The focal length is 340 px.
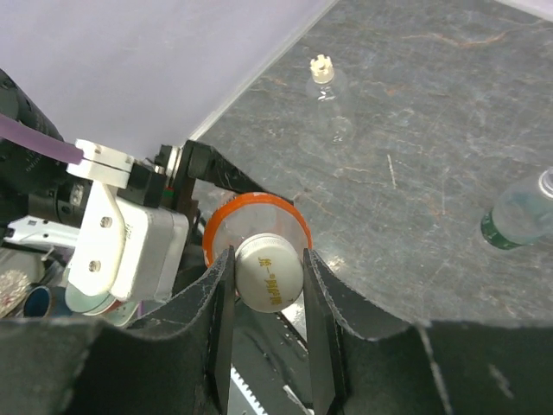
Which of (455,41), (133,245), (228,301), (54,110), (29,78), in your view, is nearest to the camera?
(228,301)

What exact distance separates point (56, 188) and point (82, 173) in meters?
0.098

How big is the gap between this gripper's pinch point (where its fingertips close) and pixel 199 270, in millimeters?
97

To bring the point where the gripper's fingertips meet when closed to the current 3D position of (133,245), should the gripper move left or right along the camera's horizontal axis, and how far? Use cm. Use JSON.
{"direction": "left", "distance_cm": 5.7}

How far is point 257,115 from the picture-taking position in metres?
0.736

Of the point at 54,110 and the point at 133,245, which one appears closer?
the point at 133,245

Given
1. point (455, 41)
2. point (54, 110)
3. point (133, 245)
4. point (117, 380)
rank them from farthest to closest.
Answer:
1. point (455, 41)
2. point (54, 110)
3. point (133, 245)
4. point (117, 380)

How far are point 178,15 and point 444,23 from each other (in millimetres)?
520

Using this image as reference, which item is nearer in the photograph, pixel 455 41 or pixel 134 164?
pixel 134 164

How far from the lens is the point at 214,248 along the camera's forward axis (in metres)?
0.180

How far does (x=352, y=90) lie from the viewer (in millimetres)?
680

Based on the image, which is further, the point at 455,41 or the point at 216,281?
the point at 455,41

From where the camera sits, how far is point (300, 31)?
777 millimetres

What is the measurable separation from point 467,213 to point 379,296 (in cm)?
19.4

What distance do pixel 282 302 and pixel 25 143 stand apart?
4.42 inches

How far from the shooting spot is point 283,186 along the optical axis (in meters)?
0.659

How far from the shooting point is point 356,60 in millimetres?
701

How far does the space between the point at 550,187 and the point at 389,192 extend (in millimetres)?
275

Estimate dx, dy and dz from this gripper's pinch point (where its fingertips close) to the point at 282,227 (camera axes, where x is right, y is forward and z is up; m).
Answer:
(0.006, 0.017, 0.011)

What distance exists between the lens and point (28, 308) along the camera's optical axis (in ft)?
2.241

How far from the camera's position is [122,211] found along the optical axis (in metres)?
0.146

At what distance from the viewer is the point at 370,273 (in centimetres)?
55.5

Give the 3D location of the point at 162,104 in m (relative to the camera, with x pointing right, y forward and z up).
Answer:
(-0.245, 0.730, 0.226)

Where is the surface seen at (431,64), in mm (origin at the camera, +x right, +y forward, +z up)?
(301, 644, 277)

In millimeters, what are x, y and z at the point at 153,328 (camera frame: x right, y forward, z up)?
(-25, 68, -24)

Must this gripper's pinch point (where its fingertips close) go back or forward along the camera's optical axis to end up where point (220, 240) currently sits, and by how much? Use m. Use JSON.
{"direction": "forward", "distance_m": 0.027}

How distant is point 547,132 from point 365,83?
320mm
